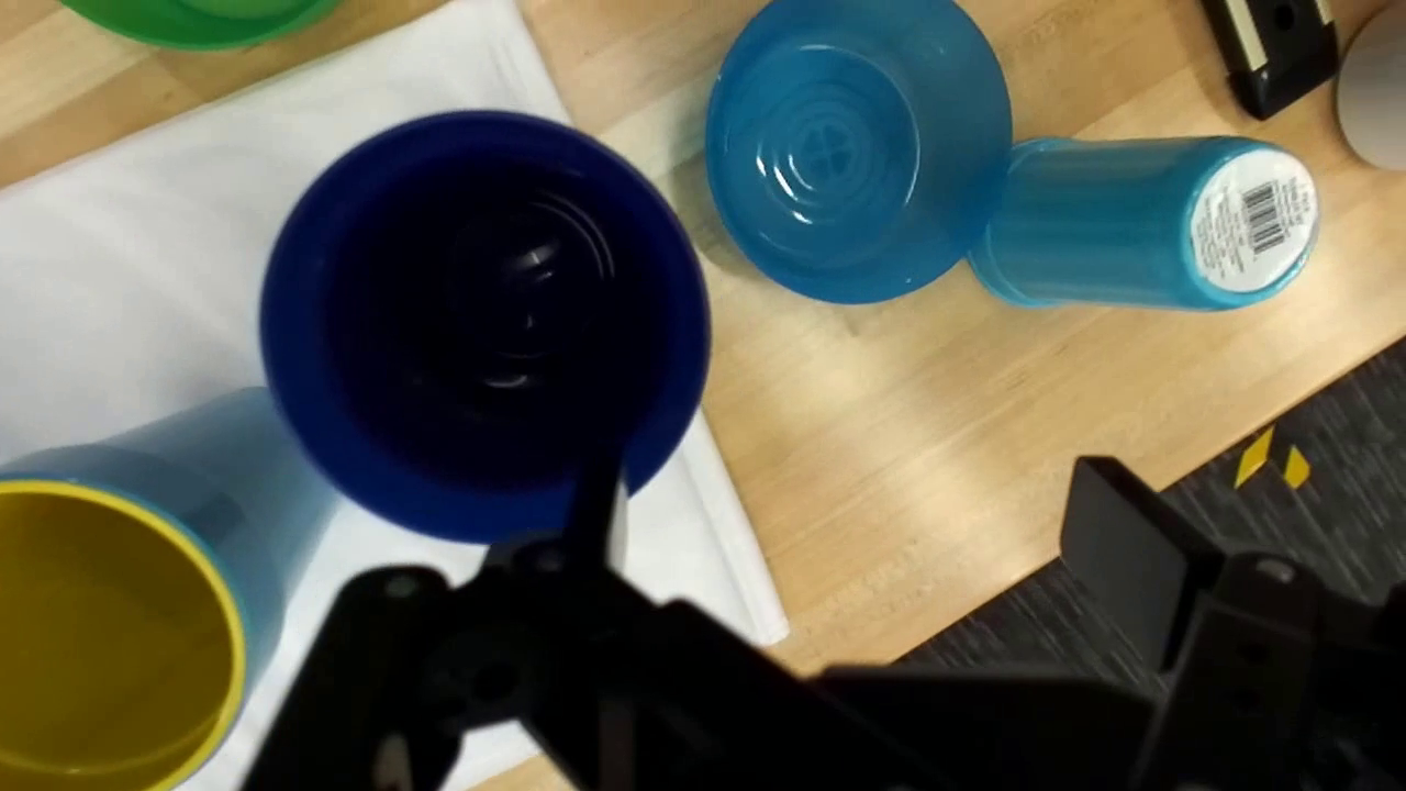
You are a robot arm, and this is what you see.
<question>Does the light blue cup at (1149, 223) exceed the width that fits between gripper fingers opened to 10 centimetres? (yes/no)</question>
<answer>no</answer>
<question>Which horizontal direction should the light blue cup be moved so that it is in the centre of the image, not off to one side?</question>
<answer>left</answer>
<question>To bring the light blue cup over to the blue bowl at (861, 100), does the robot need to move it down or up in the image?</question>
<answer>up</answer>
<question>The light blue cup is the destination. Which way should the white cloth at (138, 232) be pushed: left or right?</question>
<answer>right</answer>
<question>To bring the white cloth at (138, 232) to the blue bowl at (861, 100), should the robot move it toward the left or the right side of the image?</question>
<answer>right</answer>
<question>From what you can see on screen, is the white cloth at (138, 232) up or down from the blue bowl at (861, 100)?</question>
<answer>down</answer>
